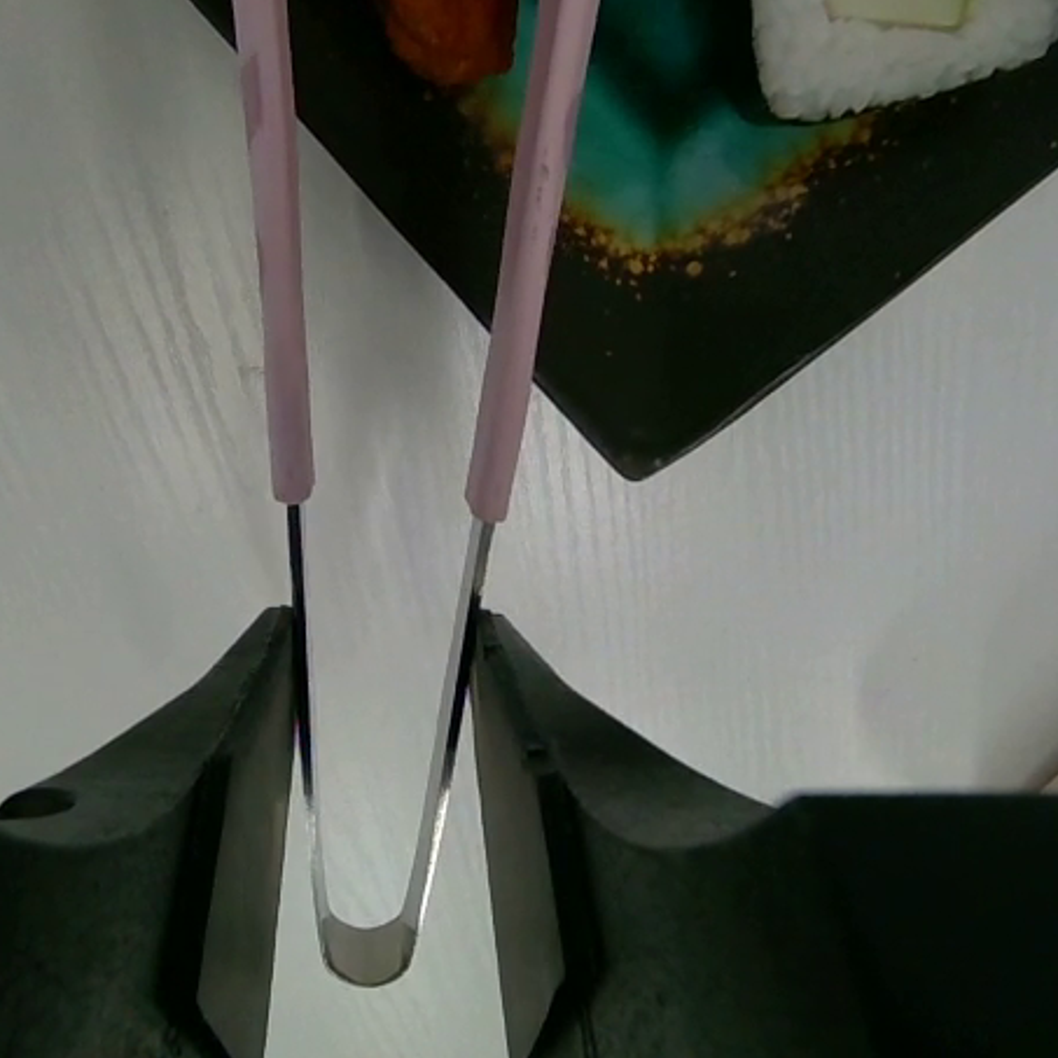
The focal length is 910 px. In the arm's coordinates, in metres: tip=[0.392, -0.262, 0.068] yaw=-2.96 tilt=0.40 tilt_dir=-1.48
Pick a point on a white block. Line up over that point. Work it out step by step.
White block: pixel (909, 10)
Going straight down, the gripper lands at: (384, 487)
Error right in the image ~ 0.072 m
Error up in the image ~ 0.092 m
Image right, in the arm's axes = (cos(yaw), sin(yaw)) = (cos(-2.96), sin(-2.96)) = (-0.984, -0.181)
Image up, in the arm's axes = (-sin(yaw), cos(yaw)) = (0.181, -0.984)
Move = error right * image right + error up * image up = 0.072 * (-0.984, -0.181) + 0.092 * (0.181, -0.984) = (-0.054, -0.104) m
Goal = tip + move = (0.392, -0.262) + (-0.054, -0.104) = (0.338, -0.366) m
Length of the move = sqrt((-0.054)**2 + (-0.104)**2) = 0.117 m
Already lined up (within 0.02 m)? 0.117 >= 0.02, so no
